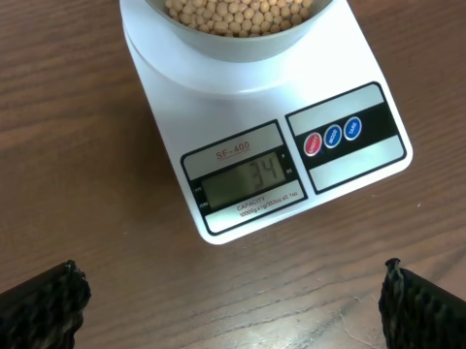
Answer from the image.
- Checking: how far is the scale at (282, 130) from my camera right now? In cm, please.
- ~20.6 centimetres
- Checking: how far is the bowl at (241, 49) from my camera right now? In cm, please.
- ~17.1 centimetres
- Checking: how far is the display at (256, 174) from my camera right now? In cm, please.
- ~20.4 centimetres
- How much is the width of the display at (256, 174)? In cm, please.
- ~2.0 centimetres
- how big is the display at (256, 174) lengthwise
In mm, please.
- ~51 millimetres
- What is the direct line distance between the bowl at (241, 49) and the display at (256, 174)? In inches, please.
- ~3.0 inches
